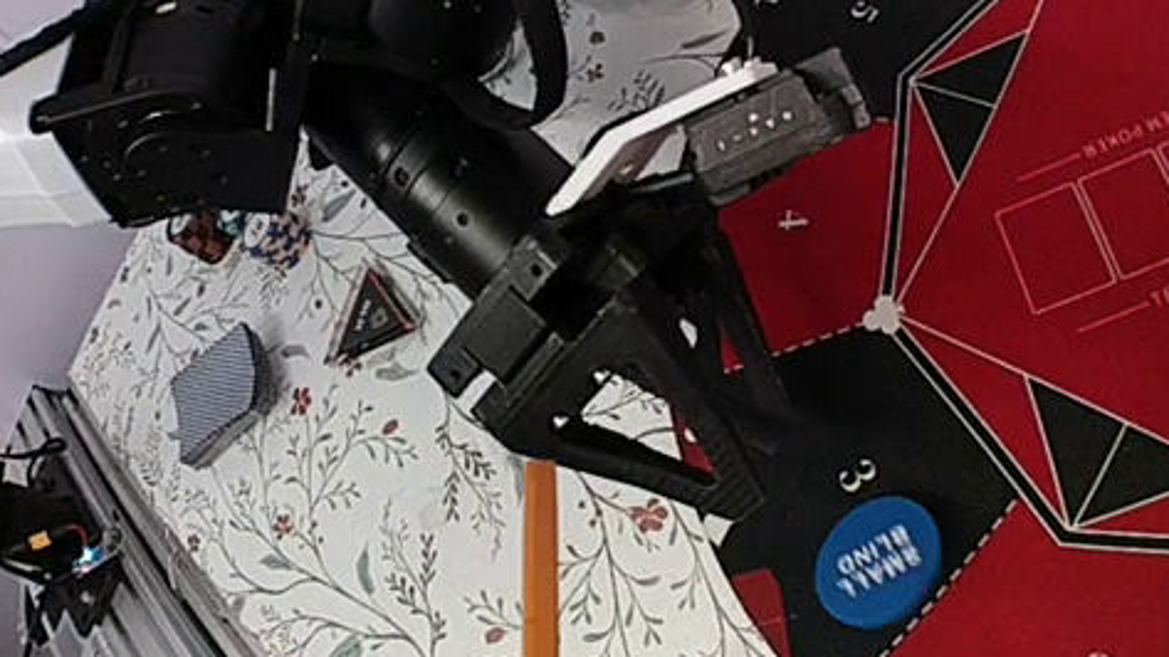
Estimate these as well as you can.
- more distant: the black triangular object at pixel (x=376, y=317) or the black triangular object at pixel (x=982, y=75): The black triangular object at pixel (x=376, y=317)
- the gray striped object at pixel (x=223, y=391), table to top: 28 mm
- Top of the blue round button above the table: 20 mm
